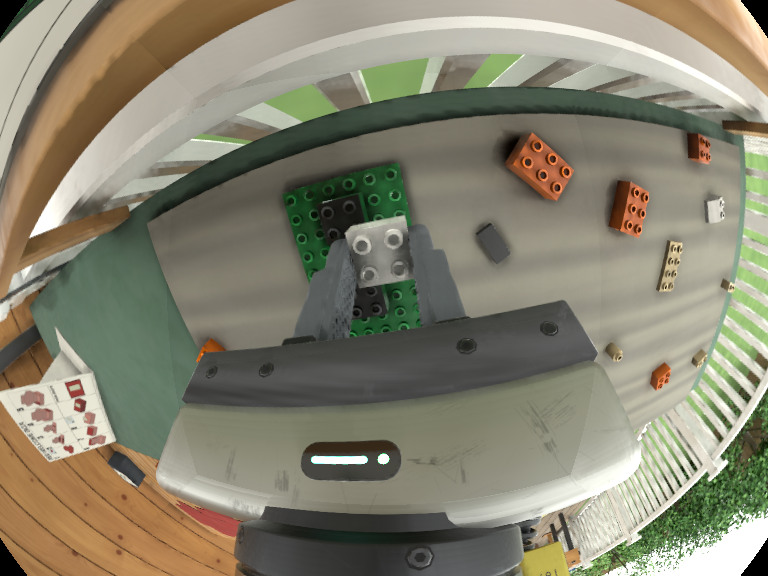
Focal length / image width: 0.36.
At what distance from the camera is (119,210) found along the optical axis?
0.210 m

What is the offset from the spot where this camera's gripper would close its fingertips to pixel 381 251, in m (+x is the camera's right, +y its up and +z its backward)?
(0.000, -0.004, 0.009)

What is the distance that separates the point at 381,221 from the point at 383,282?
33mm

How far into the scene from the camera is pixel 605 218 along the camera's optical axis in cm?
19.9

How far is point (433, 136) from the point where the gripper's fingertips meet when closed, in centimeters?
10.7

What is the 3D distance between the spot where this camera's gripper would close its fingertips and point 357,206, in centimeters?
5.3

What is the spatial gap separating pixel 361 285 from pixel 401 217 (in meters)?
0.043

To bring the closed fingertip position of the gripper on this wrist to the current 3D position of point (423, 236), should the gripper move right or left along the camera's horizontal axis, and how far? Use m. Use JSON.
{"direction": "right", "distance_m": 0.020}

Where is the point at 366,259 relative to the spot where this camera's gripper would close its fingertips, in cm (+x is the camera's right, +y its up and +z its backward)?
(-0.8, -0.8, 0.7)

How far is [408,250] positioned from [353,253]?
0.094ft

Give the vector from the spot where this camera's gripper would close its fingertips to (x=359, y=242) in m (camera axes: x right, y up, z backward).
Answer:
(-0.011, 0.001, 0.011)

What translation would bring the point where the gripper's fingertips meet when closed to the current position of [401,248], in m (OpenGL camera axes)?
(0.010, -0.002, 0.011)

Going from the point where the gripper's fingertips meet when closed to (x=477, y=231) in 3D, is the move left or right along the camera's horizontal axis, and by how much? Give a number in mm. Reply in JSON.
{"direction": "right", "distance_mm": 78}

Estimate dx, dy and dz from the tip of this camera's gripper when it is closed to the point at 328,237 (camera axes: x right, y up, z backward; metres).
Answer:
(-0.038, 0.014, -0.041)

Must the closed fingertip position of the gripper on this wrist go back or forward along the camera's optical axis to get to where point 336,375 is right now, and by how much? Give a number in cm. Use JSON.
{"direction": "back", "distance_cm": 9.1}

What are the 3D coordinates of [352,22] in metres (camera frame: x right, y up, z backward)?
(-0.019, 0.157, -0.109)

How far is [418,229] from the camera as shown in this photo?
0.444 feet

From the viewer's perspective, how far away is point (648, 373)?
0.274 metres

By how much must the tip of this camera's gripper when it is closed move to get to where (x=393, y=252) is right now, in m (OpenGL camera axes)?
(0.006, -0.004, 0.009)

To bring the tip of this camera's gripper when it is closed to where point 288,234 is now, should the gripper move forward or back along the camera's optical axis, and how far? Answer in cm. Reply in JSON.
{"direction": "forward", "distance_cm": 7.2}
